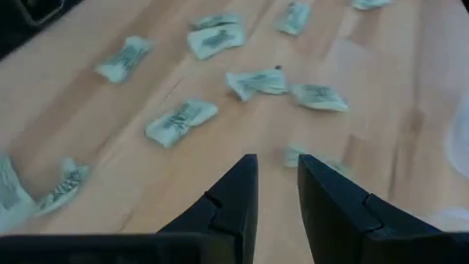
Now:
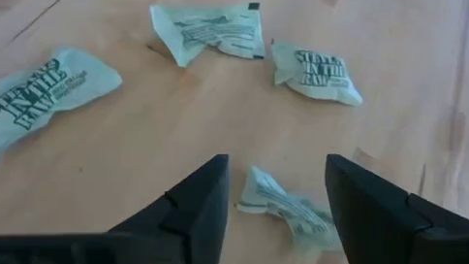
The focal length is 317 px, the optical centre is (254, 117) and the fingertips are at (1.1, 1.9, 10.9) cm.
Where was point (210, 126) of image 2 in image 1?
[263, 128]
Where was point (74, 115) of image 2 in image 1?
[198, 127]
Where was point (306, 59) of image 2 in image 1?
[310, 88]
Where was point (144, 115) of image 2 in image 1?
[230, 126]
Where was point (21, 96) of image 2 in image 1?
[177, 119]
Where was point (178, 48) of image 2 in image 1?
[242, 92]
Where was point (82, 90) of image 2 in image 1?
[201, 116]
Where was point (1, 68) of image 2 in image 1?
[163, 110]
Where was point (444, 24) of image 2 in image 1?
[401, 61]
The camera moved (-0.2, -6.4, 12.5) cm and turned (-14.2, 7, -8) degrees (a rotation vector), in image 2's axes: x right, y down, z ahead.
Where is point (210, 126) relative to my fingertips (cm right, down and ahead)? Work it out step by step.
Match in image 1: (263, 128)
Lens distortion: small
Corrected for the turn = (263, 128) rotated by (14.2, -7, 8) degrees = (228, 47)
Shift in y = 47 - 126 = -79 px
Pixels from centre = 47 - 117 = -70 px
Depth = (focal length * move down - pixels from centre * move ahead) / shift = (317 * (-6.4) - (-70) * 12.5) / (-79) = (-2028.8 - (-875)) / (-79) = -1153.8 / (-79) = 14.6 cm
Right of the camera = (x - centre x) * depth / focal length = (210 - 254) * 14.6 / 317 = -2.0 cm
Down from the camera = (y - centre y) * depth / focal length = (126 - 117) * 14.6 / 317 = 0.4 cm
Offset = (right, down, depth) - fingertips = (-2.0, 0.4, 14.6) - (1.1, 1.9, 10.9) = (-3.1, -1.5, 3.7) cm
Between the fingers? no
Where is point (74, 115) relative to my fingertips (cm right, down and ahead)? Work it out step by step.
Match in image 1: (198, 127)
Lens distortion: small
Corrected for the turn = (198, 127) rotated by (14.2, -7, 8) degrees = (160, 35)
Shift in x = 160 - 74 = 86 px
Pixels from centre = 160 - 254 = -94 px
Depth = (focal length * move right - pixels from centre * move ahead) / shift = (317 * (-0.2) - (-94) * 12.5) / 86 = (-63.4 - (-1175)) / 86 = 1111.6 / 86 = 12.9 cm
Right of the camera = (x - centre x) * depth / focal length = (74 - 254) * 12.9 / 317 = -7.3 cm
Down from the camera = (y - centre y) * depth / focal length = (115 - 117) * 12.9 / 317 = -0.1 cm
Offset = (right, down, depth) - fingertips = (-7.3, -0.1, 12.9) - (1.1, 1.9, 10.9) = (-8.4, -2.0, 2.0) cm
Between the fingers? no
